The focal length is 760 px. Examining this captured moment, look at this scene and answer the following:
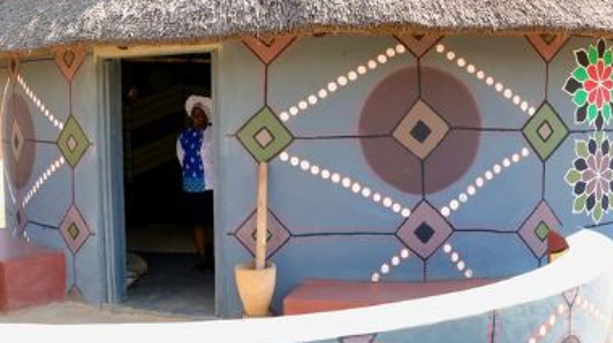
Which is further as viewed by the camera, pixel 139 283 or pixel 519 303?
pixel 139 283

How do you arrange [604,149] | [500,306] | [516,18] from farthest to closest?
[604,149]
[516,18]
[500,306]

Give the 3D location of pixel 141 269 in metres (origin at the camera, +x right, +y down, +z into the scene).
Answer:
(-1.37, 0.81, 6.27)

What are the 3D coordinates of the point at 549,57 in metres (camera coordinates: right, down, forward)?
(1.59, -0.76, 5.23)

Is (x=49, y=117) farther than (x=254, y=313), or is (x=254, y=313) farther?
(x=49, y=117)

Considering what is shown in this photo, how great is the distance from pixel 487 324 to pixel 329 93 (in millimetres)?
2265

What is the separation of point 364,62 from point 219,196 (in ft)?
4.15

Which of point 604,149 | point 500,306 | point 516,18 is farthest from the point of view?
point 604,149

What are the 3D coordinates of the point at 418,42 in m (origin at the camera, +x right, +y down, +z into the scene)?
(0.69, -0.81, 4.89)

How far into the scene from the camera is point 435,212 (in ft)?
16.5

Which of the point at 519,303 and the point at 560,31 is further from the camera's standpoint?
the point at 560,31

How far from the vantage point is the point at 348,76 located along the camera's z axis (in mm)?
4857

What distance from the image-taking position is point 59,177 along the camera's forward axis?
5615mm

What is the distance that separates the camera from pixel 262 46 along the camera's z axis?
4786 mm

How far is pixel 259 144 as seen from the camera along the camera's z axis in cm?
485

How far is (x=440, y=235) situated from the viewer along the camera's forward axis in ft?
16.6

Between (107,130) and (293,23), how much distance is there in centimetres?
169

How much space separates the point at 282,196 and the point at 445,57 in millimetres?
1356

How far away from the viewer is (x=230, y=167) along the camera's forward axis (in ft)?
16.1

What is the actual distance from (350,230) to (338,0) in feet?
4.78

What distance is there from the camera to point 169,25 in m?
4.49

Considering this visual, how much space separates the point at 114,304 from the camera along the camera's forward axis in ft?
17.6

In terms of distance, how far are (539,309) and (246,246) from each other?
87.8 inches
